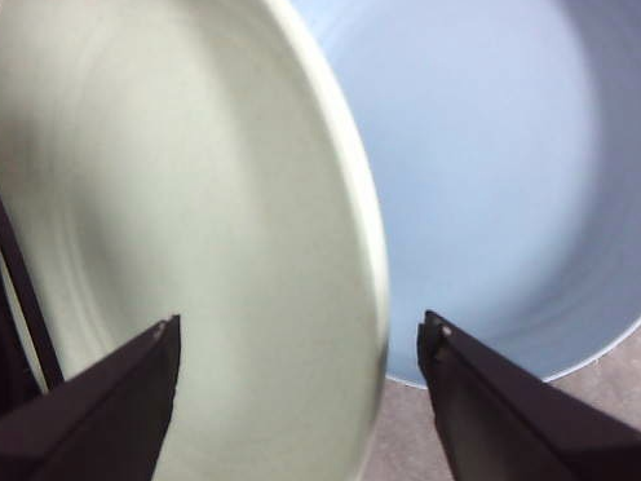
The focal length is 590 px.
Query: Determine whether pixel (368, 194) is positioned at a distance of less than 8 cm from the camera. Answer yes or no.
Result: no
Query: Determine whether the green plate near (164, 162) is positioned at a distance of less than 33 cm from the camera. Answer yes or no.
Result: yes
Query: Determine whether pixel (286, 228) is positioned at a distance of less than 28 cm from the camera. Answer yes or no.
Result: yes
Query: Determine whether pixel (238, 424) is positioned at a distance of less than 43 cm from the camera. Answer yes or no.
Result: yes
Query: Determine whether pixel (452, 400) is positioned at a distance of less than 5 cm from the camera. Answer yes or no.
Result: no
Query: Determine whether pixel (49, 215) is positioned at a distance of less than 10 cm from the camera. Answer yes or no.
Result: no
